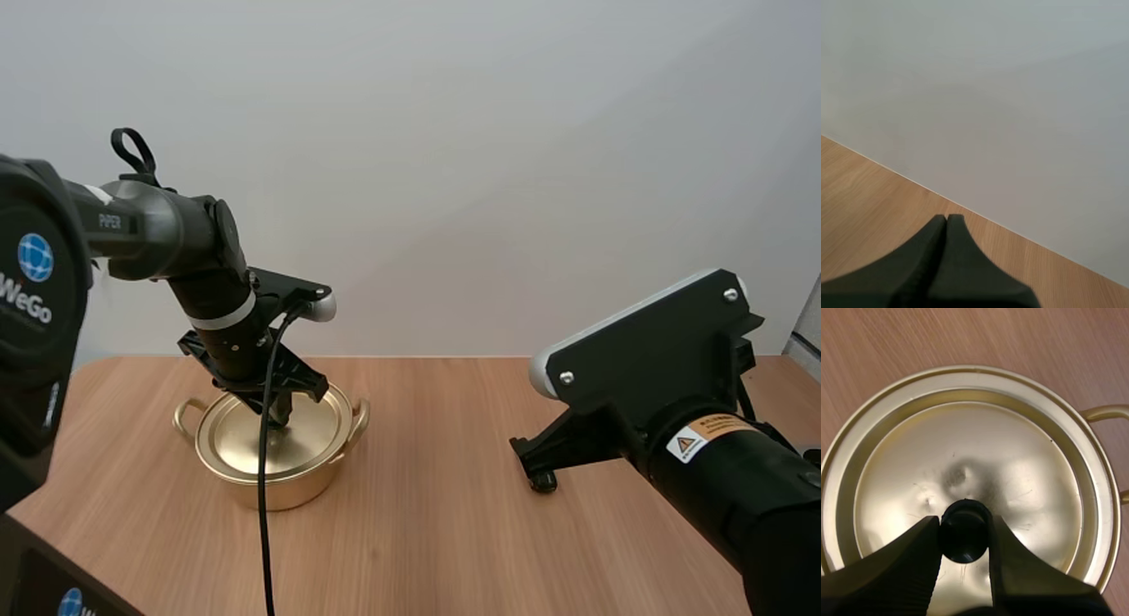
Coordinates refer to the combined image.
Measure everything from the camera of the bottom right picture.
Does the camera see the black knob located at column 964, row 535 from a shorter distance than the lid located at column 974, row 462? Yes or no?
Yes

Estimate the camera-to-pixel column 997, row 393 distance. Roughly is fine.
14 cm

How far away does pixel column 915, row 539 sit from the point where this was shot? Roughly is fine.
10 cm

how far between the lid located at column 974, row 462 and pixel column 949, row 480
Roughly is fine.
2 cm

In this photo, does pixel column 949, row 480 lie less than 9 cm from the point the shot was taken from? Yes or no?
No

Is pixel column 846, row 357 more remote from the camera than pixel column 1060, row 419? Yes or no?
Yes

